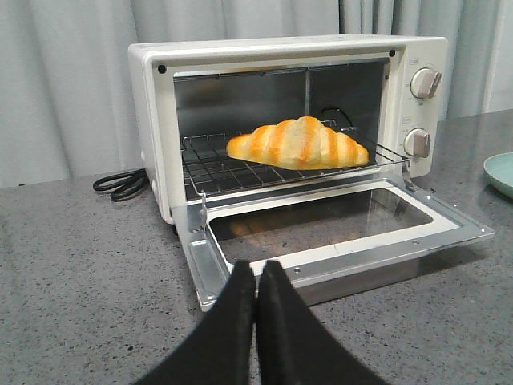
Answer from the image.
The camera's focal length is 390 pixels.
the bread at (292, 144) range from camera (metres): 0.410
range the pale blue plate at (499, 164) to the cream toaster oven at (348, 230) (metres): 0.301
the bread at (292, 144) len (metres): 0.143
closest between the cream toaster oven at (348, 230) and the pale blue plate at (499, 164): cream toaster oven
